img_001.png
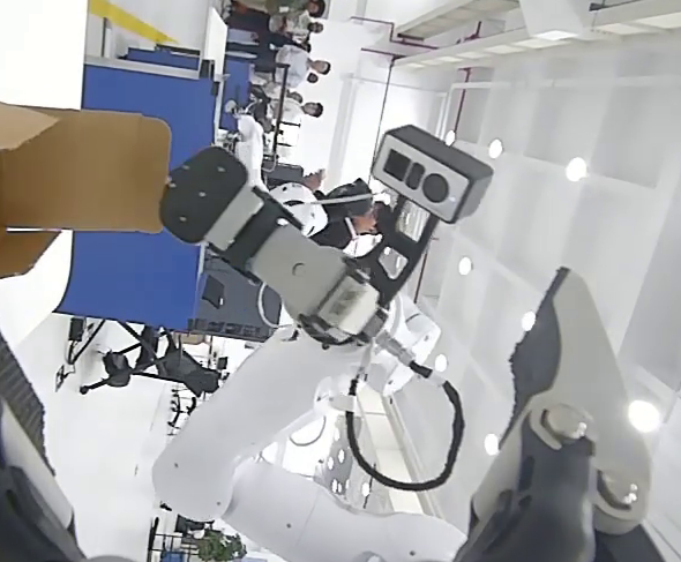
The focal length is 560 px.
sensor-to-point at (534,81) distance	6.7 m
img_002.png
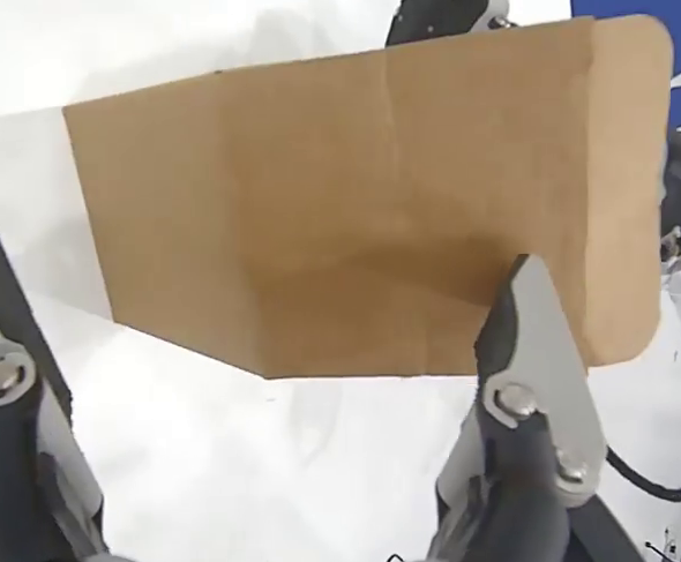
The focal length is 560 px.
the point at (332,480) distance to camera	0.3 m
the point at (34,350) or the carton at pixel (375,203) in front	the point at (34,350)
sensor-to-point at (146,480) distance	0.2 m
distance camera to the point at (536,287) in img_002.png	0.1 m
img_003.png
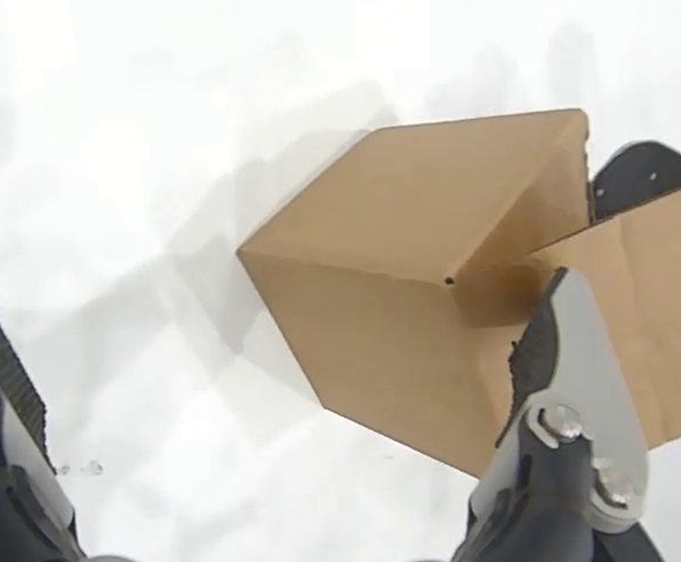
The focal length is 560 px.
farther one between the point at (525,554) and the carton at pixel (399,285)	the carton at pixel (399,285)
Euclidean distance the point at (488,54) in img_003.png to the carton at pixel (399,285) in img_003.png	0.2 m
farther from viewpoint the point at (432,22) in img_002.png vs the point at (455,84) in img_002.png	the point at (432,22) in img_002.png
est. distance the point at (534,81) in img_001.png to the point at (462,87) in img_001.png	1.2 m
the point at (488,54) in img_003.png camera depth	0.3 m
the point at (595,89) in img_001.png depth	5.9 m
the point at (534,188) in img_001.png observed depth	6.5 m
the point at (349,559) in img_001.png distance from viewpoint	0.6 m
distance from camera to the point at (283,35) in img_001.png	5.9 m
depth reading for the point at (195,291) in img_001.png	1.3 m
